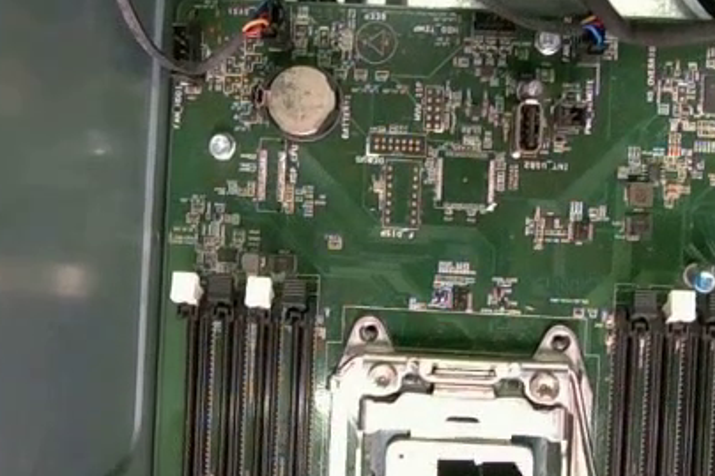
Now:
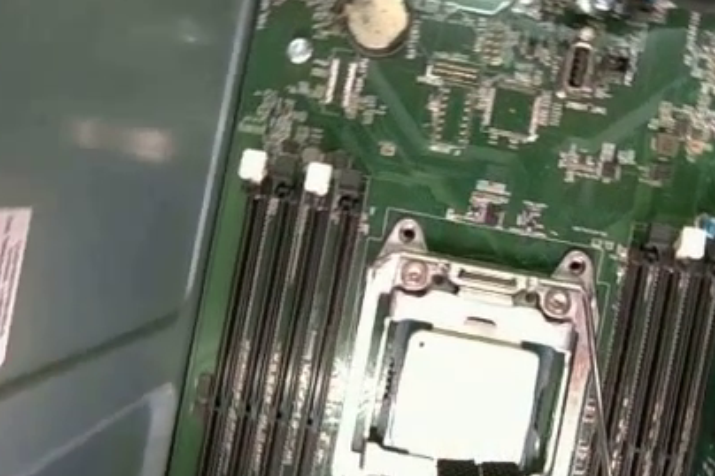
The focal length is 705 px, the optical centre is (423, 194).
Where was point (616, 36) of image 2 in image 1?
[568, 82]
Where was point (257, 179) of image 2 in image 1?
[192, 302]
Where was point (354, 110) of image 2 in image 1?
[292, 204]
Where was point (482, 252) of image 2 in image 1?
[454, 341]
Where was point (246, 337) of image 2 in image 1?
[209, 470]
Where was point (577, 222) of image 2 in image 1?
[554, 292]
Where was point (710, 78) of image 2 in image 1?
[678, 113]
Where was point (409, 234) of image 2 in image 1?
[372, 332]
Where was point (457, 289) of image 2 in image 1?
[431, 388]
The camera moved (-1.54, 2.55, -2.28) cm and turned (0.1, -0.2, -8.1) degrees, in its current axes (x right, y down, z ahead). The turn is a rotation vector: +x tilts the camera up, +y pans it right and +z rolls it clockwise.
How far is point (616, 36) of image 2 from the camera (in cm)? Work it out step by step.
In image 1: (568, 82)
Lens distortion: small
Without the rotation = (568, 82) rotated by (-0.1, 0.2, 8.1) degrees = (585, 105)
Shift in y = 105 - 36 = 69 px
Pixels from centre = 105 - 194 = -89 px
Depth = (focal length * move down - pixels from centre * move ahead) / shift = (705 * 2.55 - (-89) * (-2.28)) / 69 = (1797.75 - 202.92) / 69 = 1594.83 / 69 = 23.1 cm
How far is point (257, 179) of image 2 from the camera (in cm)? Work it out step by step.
In image 1: (192, 302)
Lens distortion: small
Without the rotation = (192, 302) rotated by (-0.1, 0.2, 8.1) degrees = (182, 270)
Shift in y = 270 - 179 = 91 px
Pixels from centre = 270 - 194 = 76 px
Depth = (focal length * move down - pixels from centre * move ahead) / shift = (705 * 2.55 - 76 * (-2.28)) / 91 = (1797.75 - (-173.28)) / 91 = 1971.03 / 91 = 21.7 cm
